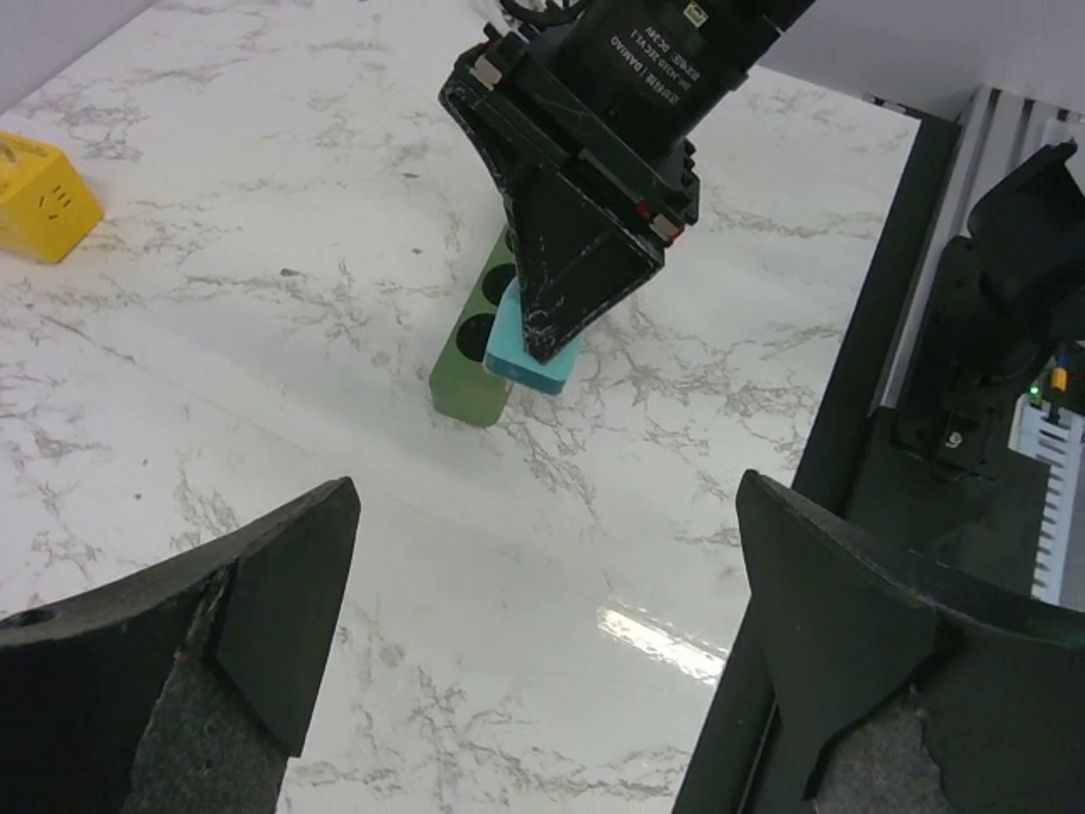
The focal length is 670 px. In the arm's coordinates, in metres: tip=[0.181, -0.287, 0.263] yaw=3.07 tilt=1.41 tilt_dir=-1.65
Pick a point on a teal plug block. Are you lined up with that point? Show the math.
Teal plug block: pixel (506, 360)
Where the gripper would land if lowered vertically: (547, 671)
Gap right in the image ≈ -0.019 m
Gap up in the image ≈ 0.116 m
Image right, in the arm's axes = (cos(yaw), sin(yaw)) = (cos(3.07), sin(3.07)) = (-0.997, 0.072)
Image up, in the arm's axes = (-sin(yaw), cos(yaw)) = (-0.072, -0.997)
Move = gap right * image right + gap up * image up = -0.019 * (-0.997, 0.072) + 0.116 * (-0.072, -0.997) = (0.011, -0.117) m
Goal = tip + move = (0.181, -0.287) + (0.011, -0.117) = (0.192, -0.404) m
Length of the move = sqrt(0.011^2 + (-0.117)^2) = 0.118 m
Lined up (within 0.02 m)? 0.118 >= 0.02, so no
